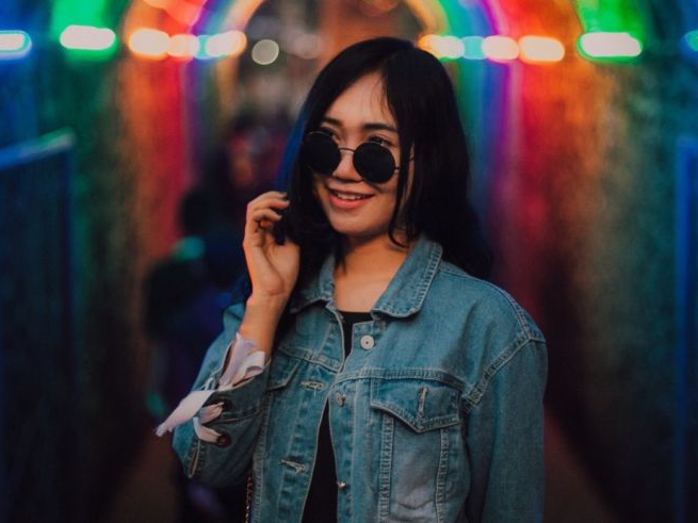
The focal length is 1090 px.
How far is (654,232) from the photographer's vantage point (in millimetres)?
4952

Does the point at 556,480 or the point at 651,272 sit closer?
the point at 651,272

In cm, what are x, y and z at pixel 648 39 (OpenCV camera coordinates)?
(130, -96, 473)

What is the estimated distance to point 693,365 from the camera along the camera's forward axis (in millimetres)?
4335

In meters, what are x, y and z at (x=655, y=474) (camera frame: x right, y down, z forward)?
(1.43, 1.00, 5.10)

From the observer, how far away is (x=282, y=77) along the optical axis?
27.3 metres

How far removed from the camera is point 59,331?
4602mm

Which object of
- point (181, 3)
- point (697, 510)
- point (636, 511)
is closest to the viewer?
point (697, 510)

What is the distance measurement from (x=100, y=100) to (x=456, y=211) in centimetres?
418

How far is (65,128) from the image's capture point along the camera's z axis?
5141 mm

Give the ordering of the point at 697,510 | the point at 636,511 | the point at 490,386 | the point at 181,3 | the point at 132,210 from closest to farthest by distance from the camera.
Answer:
the point at 490,386, the point at 697,510, the point at 636,511, the point at 132,210, the point at 181,3

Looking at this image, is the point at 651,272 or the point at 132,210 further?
the point at 132,210

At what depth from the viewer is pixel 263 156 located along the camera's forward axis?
727cm

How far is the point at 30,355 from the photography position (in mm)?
4121

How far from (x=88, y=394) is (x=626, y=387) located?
2745 mm

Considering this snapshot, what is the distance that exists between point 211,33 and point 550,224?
5467 mm

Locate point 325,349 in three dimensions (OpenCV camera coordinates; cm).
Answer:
(-5, 19, 231)

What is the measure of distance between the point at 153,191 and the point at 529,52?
3089 millimetres

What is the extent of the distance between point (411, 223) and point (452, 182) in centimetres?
12

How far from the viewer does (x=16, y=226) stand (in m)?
3.96

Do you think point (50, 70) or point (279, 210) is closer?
point (279, 210)

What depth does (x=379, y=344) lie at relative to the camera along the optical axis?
225 centimetres

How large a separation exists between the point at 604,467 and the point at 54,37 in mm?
3641
